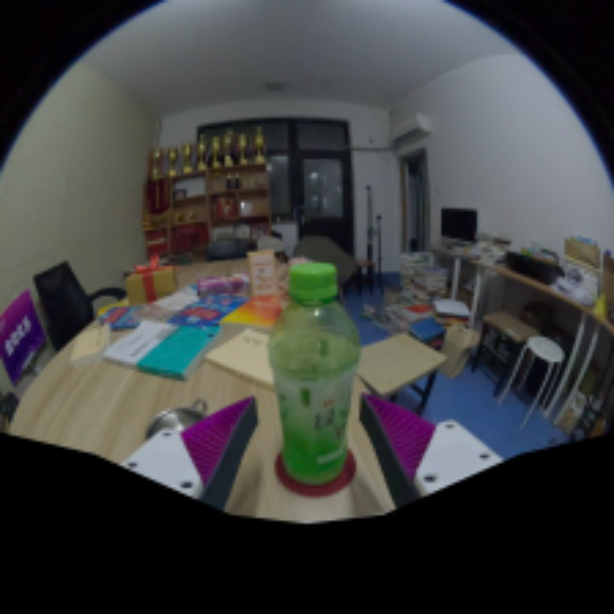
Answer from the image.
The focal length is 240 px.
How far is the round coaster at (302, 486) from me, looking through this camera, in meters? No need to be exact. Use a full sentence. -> From the lens, the round coaster at (302, 486) is about 0.2 m away.
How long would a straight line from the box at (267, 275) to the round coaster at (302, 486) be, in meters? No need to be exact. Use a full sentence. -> Taking depth into account, the box at (267, 275) and the round coaster at (302, 486) are 0.7 m apart.
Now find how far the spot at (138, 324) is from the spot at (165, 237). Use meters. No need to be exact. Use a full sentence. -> The direct distance between the spot at (165, 237) and the spot at (138, 324) works out to 2.8 m.
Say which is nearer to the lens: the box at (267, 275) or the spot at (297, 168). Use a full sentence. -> Of the spot at (297, 168) and the box at (267, 275), the one nearer the lens is the box at (267, 275).
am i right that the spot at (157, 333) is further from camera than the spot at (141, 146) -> No
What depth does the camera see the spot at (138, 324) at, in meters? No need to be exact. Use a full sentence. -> The spot at (138, 324) lies at roughly 0.6 m from the camera.
